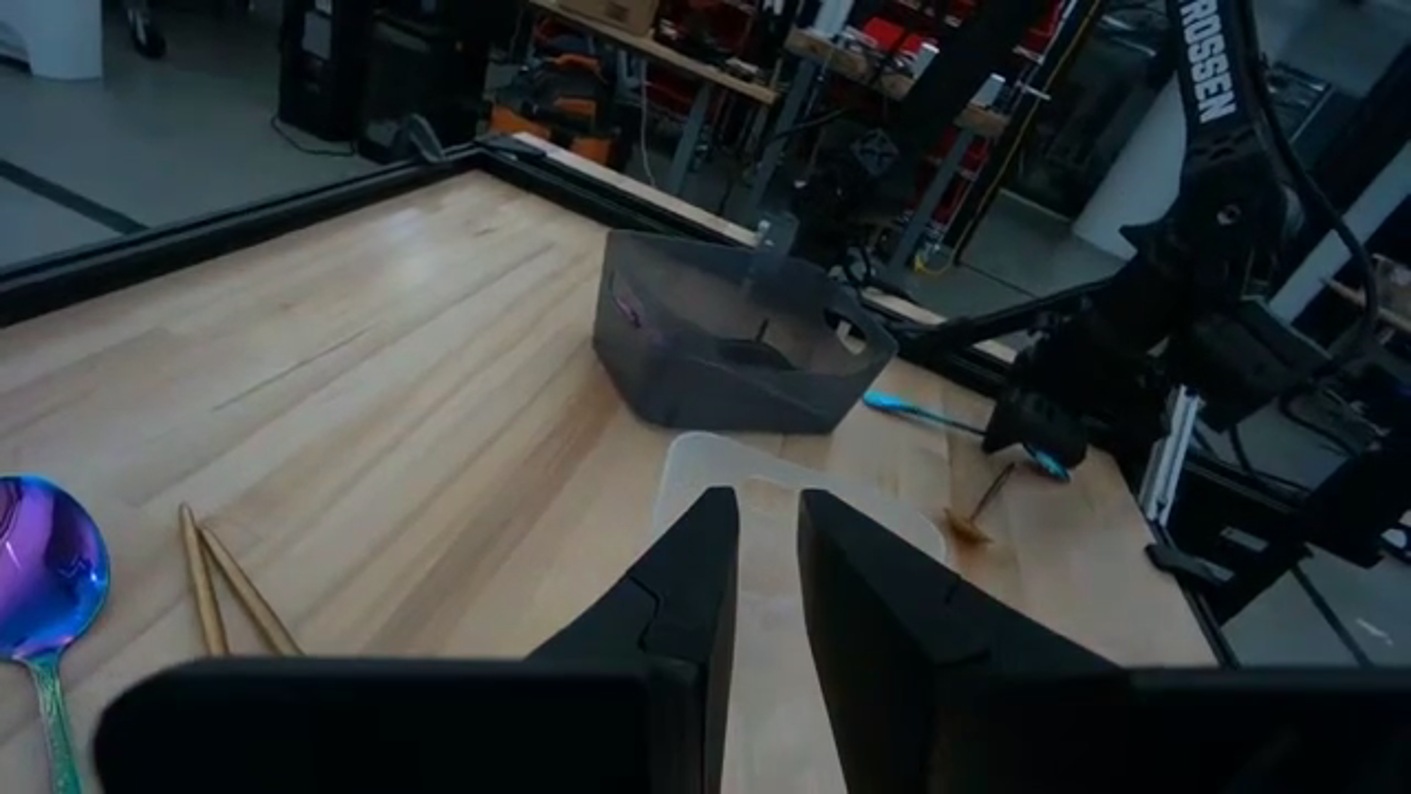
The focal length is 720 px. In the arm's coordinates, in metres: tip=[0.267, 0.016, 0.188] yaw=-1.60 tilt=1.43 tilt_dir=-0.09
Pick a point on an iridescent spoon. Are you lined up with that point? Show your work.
Iridescent spoon: pixel (51, 541)
Where the gripper would land if lowered straight down: below the image
Gap right in the image ≈ -0.189 m
Gap up in the image ≈ 0.104 m
Image right, in the arm's axes = (cos(yaw), sin(yaw)) = (cos(-1.60), sin(-1.60)) = (-0.029, -1.000)
Image up, in the arm's axes = (-sin(yaw), cos(yaw)) = (1.000, -0.029)
Move = gap right · image right + gap up · image up = -0.189 · (-0.029, -1.000) + 0.104 · (1.000, -0.029) = (0.109, 0.186) m
Goal = tip + move = (0.267, 0.016) + (0.109, 0.186) = (0.376, 0.202) m
Distance to move = √(0.109² + 0.186²) = 0.216 m
Lined up (within 0.02 m)? 0.216 ≥ 0.02, so no
